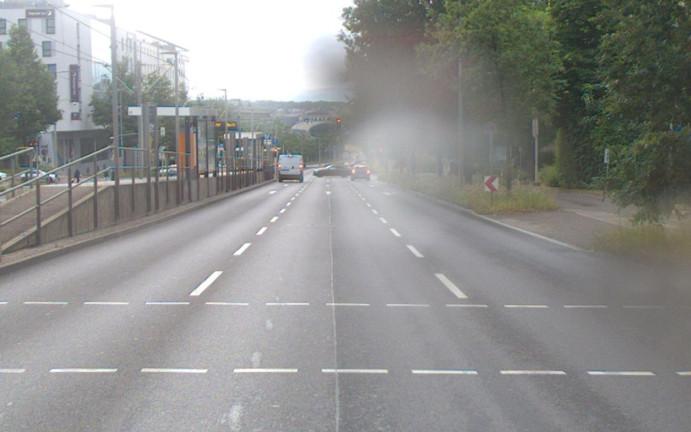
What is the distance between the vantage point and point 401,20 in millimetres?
47784

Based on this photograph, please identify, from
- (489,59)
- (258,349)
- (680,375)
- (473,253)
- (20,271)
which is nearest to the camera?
(680,375)

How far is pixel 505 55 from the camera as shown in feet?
119

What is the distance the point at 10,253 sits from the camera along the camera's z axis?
17593 mm

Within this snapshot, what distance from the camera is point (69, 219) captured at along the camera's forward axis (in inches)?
849

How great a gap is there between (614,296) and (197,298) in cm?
519

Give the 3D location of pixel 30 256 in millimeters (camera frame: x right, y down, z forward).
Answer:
(-5034, 617, 17100)

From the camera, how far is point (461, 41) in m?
37.5

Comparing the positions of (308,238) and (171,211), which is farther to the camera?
(171,211)

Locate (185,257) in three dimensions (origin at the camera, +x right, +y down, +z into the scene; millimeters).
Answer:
(-2781, 678, 18583)

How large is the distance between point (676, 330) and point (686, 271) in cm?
489

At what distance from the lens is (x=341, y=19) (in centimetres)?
4862

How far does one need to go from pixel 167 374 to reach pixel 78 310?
412 cm

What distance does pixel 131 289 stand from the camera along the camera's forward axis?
13691mm

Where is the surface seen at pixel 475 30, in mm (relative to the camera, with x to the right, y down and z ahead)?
(4493, -6081, 36568)

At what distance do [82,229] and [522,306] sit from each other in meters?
12.9

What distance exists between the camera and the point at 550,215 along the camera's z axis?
112ft

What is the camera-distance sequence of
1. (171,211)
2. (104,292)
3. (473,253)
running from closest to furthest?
(104,292) < (473,253) < (171,211)

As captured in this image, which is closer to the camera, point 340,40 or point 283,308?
point 283,308

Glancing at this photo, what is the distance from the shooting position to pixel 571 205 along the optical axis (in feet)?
128

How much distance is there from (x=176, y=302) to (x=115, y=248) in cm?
828

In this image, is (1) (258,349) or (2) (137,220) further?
(2) (137,220)

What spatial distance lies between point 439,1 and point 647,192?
2737 cm
